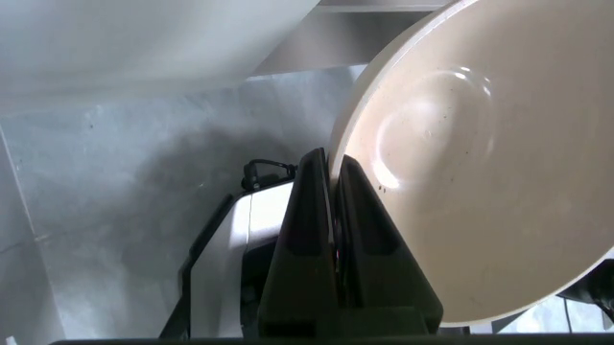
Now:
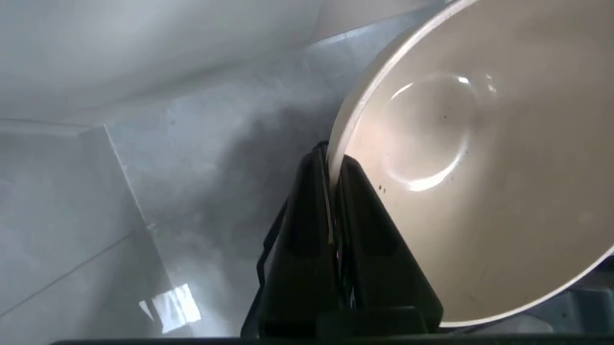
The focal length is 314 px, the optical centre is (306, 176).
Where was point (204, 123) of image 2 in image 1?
[127, 132]
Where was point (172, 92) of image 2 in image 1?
[116, 95]
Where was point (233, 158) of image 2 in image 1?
[154, 171]
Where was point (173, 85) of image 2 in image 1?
[124, 89]
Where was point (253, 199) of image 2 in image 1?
[169, 215]
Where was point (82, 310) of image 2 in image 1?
out of view
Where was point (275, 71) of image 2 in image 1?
[207, 95]
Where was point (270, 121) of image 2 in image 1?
[196, 139]
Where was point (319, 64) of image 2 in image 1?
[248, 96]
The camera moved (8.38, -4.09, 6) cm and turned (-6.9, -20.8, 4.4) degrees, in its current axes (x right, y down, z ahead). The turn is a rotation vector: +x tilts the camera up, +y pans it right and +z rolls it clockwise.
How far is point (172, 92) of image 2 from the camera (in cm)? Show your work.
In image 1: (116, 95)
Lens distortion: small
With the camera's turn undone = (116, 95) rotated by (6.9, 20.8, -4.4) degrees = (239, 76)
Disparity in x = 239 - 172 = 67 px
Pixels from centre = 239 - 306 = -67 px
Depth = (focal length * move right - pixels from centre * move ahead) / disparity = (314 * 8.38 - (-67) * 6) / 67 = (2631.32 - (-402)) / 67 = 3033.32 / 67 = 45.3 cm
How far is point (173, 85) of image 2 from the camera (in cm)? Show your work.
In image 1: (124, 89)
Lens distortion: small
With the camera's turn undone = (124, 89) rotated by (6.9, 20.8, -4.4) degrees = (244, 70)
Disparity in x = 244 - 173 = 71 px
Pixels from centre = 244 - 306 = -62 px
Depth = (focal length * move right - pixels from centre * move ahead) / disparity = (314 * 8.38 - (-62) * 6) / 71 = (2631.32 - (-372)) / 71 = 3003.32 / 71 = 42.3 cm
